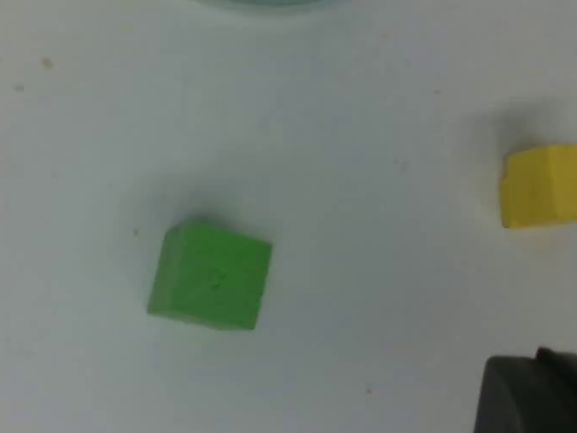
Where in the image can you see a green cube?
x=210, y=277
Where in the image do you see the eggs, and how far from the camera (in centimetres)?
This photo doesn't show any eggs.
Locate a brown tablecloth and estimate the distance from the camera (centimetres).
I can't answer that: there isn't a brown tablecloth in the photo.
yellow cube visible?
Yes.
